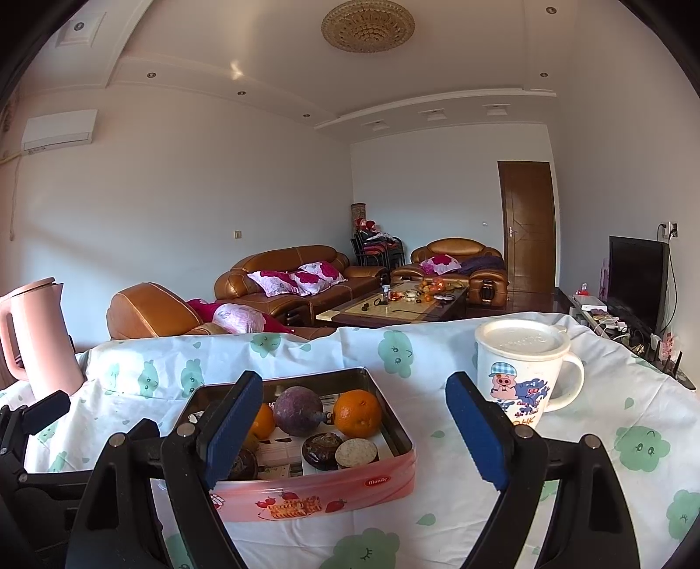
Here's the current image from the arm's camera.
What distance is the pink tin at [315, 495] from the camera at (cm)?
14.6 cm
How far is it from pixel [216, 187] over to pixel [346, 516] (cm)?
306.6 cm
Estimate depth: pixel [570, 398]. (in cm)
19.7 cm
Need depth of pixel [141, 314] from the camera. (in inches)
39.6 in
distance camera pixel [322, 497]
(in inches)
5.8 in
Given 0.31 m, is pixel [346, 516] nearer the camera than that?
Yep
